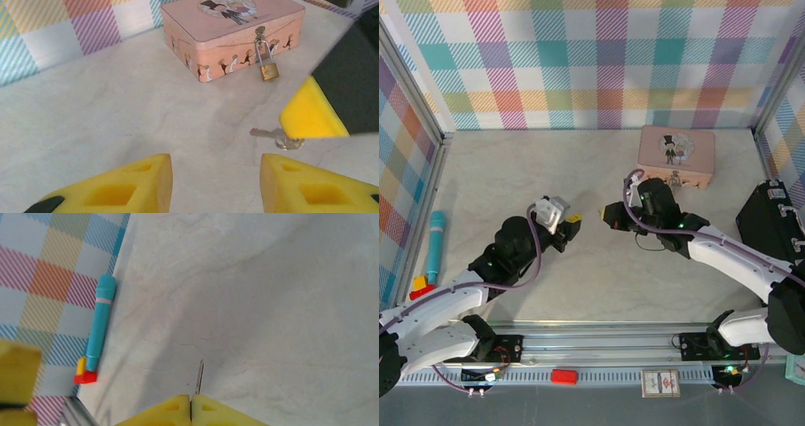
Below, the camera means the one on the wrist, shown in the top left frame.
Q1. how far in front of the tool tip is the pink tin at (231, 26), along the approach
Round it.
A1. Roughly 39 cm

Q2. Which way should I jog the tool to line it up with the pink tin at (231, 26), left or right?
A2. Right

